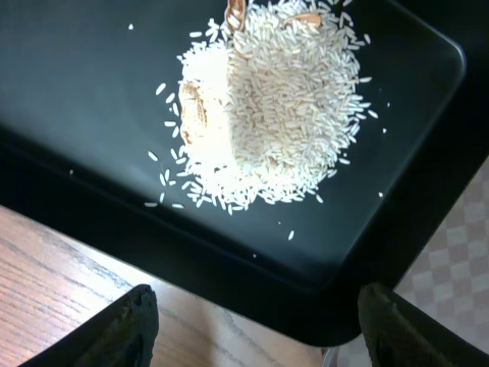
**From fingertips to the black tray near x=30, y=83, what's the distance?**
It measures 6.5 inches.

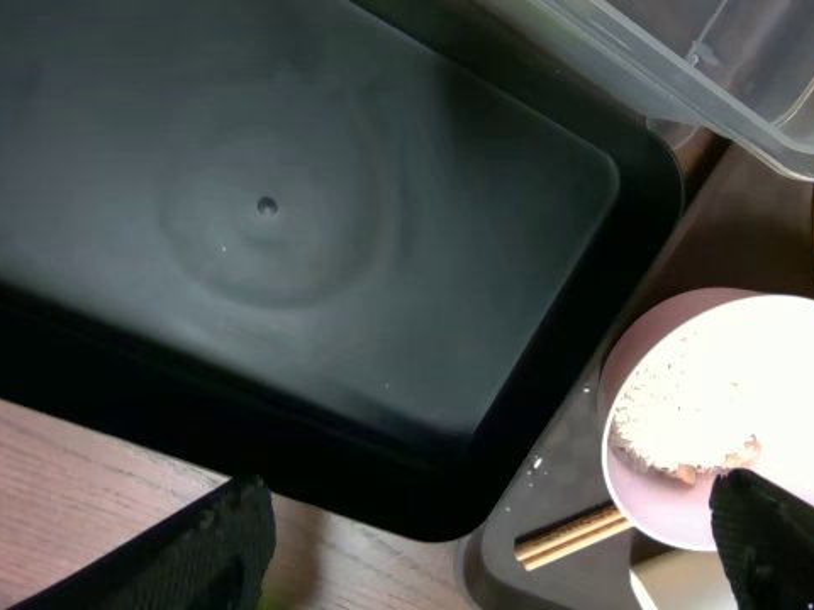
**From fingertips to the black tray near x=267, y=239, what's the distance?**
It measures 6.6 inches.

